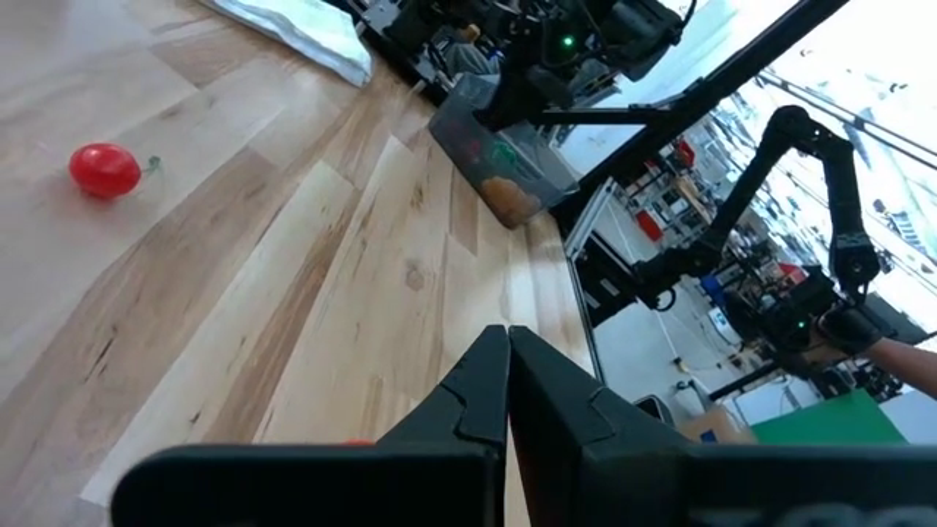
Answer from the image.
**Question:** How far would the fingers have to move in a straight line to touch the red cherry @ (103, 166)? A rough figure will do.
**Answer:** 212 millimeters

